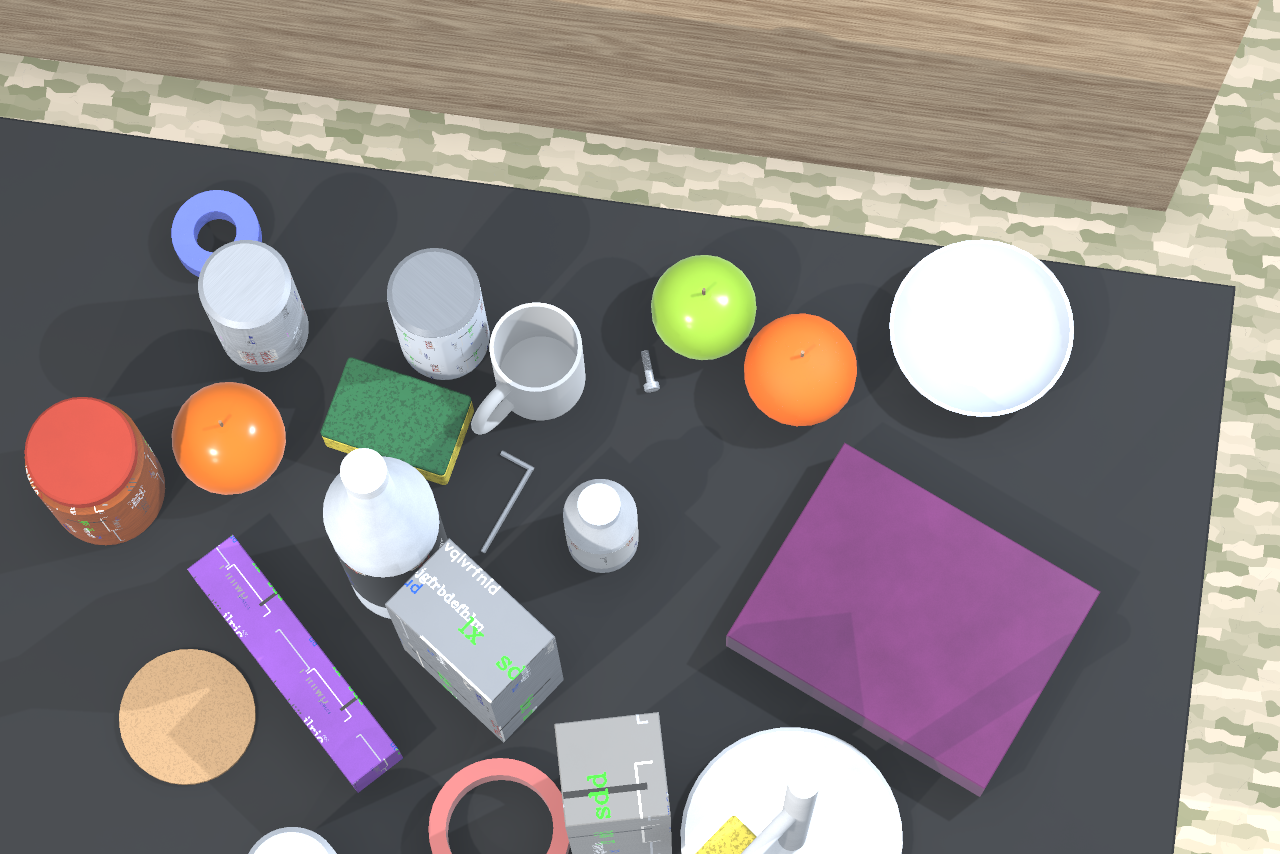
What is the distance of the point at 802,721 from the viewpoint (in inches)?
95.41

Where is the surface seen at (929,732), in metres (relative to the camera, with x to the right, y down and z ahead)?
(0.204, 0.215, 2.379)

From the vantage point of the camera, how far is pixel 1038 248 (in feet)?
10.55

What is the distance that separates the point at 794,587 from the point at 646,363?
20.7 cm

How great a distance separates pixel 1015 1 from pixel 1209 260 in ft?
1.74

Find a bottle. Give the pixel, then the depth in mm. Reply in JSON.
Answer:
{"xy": [381, 524], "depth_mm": 2229}

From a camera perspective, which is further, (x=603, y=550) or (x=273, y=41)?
(x=273, y=41)

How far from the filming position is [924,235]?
3220 mm

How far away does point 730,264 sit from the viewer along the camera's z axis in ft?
8.05

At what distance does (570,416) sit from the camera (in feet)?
8.14

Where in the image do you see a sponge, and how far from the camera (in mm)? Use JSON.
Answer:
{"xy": [398, 418], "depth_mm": 2446}

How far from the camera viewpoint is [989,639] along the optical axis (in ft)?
7.86

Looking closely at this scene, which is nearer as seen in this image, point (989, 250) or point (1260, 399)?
point (989, 250)

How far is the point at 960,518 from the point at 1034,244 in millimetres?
846

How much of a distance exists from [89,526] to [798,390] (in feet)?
1.68

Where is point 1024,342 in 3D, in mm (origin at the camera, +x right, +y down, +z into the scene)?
(283, -62, 2487)

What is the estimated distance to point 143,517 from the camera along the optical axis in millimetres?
2432

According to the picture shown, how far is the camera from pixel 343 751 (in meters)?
2.38
